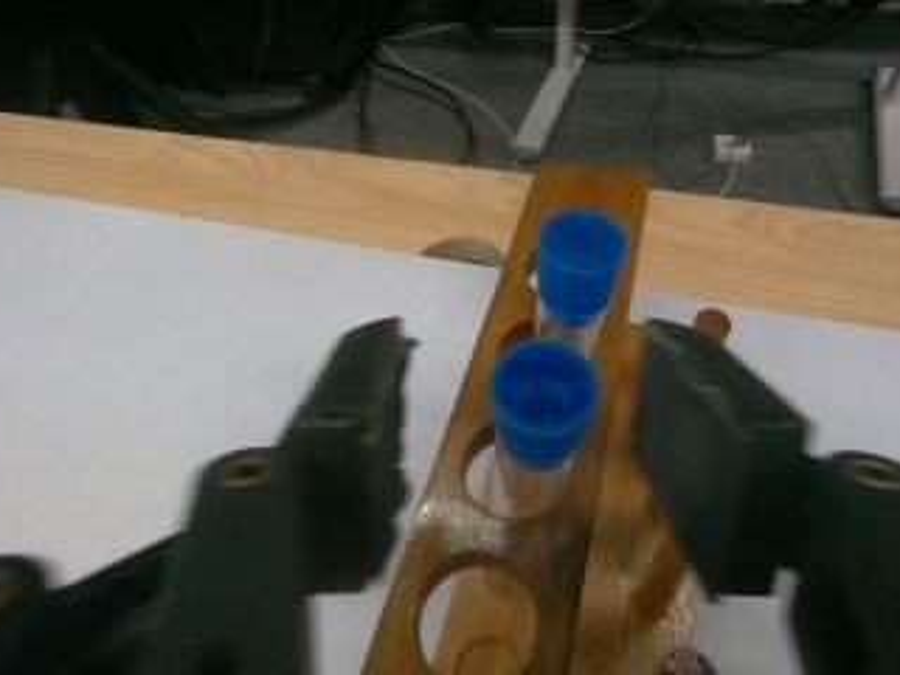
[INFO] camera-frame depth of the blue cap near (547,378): 9.8 centimeters
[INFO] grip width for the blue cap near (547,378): 1.5 centimeters
